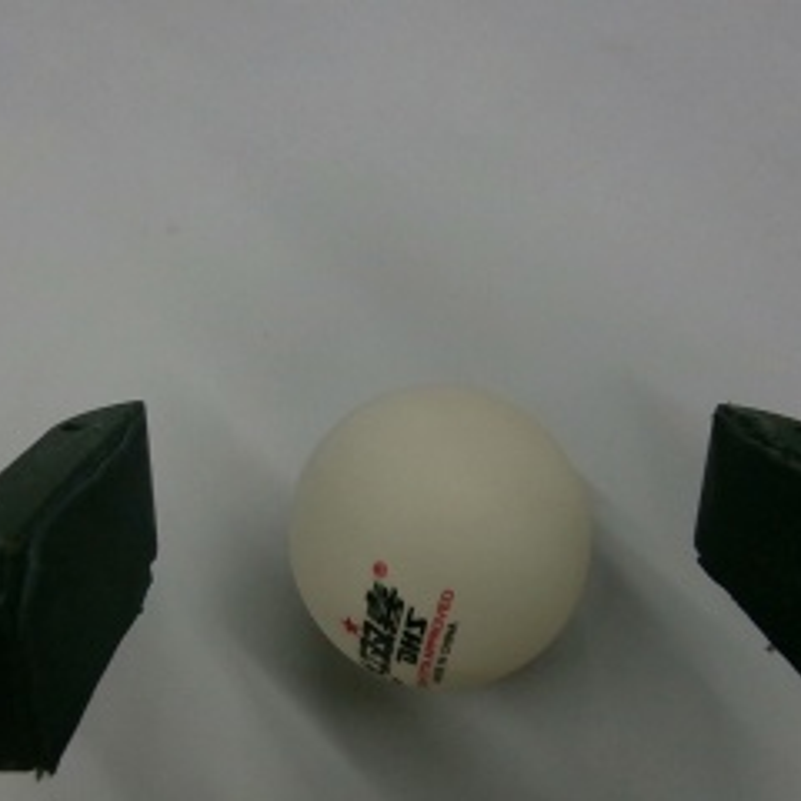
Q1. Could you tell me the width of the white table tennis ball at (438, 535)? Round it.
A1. about 4 cm

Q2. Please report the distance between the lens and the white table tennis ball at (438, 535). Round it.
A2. about 8 cm

